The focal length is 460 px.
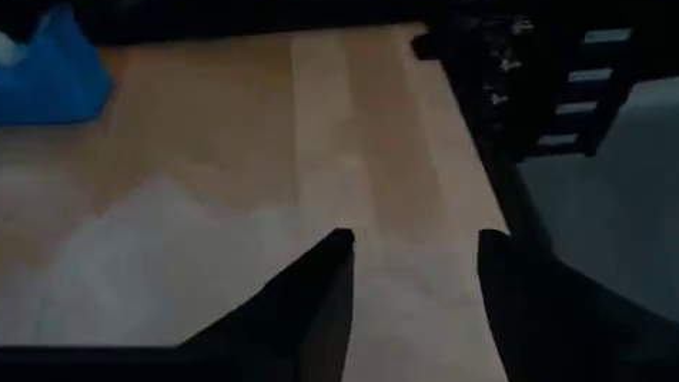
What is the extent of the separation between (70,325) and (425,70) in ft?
0.958

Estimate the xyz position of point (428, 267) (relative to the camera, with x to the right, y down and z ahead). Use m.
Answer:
(0.049, 0.042, 0.253)

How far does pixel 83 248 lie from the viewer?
27.4 cm

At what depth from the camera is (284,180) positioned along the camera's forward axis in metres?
0.299

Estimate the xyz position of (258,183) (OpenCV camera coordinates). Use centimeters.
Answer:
(-5.1, -0.5, 29.9)

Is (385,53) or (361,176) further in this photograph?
(385,53)

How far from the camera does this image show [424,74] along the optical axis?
0.364 meters

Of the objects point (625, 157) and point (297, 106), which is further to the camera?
point (625, 157)

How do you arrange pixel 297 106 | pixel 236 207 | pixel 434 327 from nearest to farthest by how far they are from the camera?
pixel 434 327
pixel 236 207
pixel 297 106

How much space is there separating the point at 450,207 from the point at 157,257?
0.563 feet

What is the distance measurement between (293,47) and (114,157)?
6.65 inches

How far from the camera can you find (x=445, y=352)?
0.223 m

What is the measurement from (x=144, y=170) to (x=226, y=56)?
0.435 feet

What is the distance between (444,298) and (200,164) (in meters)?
0.179

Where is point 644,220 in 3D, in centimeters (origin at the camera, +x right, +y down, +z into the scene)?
(73.0, 7.1, 105.5)

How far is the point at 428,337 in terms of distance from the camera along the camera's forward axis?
22.8 cm

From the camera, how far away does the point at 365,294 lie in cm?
24.5

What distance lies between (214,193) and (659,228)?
1.123m

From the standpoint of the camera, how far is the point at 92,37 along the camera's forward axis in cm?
38.9

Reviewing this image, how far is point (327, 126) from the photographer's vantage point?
330 mm

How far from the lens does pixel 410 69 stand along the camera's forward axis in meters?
0.371

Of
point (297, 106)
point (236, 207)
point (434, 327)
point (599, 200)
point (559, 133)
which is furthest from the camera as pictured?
point (599, 200)

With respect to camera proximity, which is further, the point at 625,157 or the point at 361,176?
the point at 625,157
